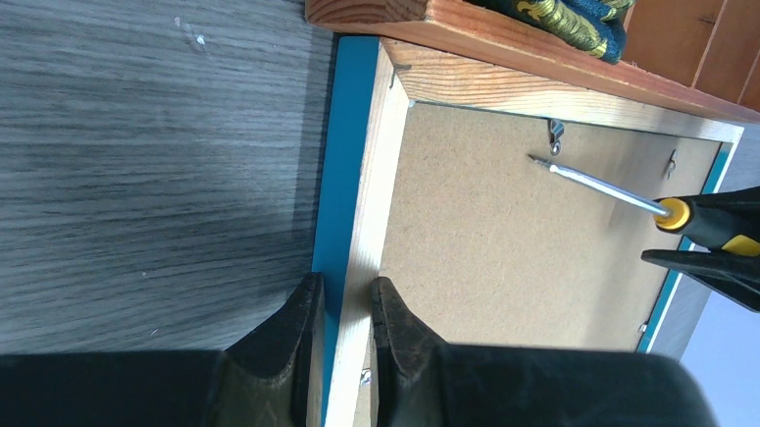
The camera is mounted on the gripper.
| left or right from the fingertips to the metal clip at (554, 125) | Right. |
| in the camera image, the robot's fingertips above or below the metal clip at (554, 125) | Below. |
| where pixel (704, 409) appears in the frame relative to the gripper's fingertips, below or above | Below. |
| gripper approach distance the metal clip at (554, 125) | 8.3 cm. |
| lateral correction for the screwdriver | Right: 20.5 cm. |
